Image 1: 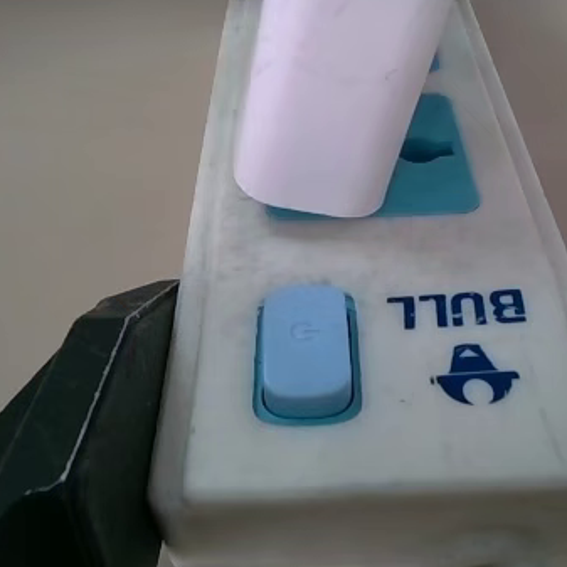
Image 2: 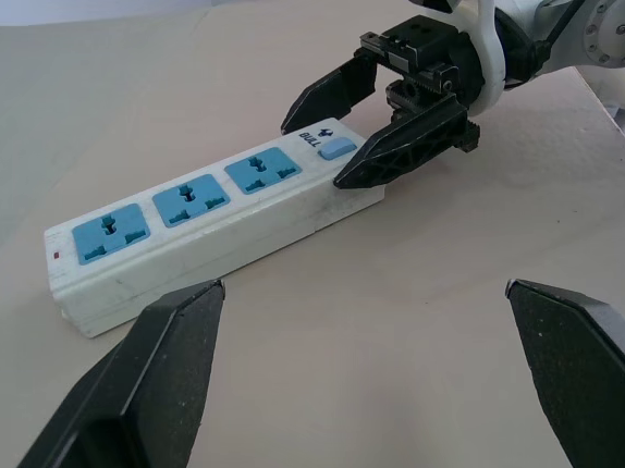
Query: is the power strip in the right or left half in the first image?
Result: right
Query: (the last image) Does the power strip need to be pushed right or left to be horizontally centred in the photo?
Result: right
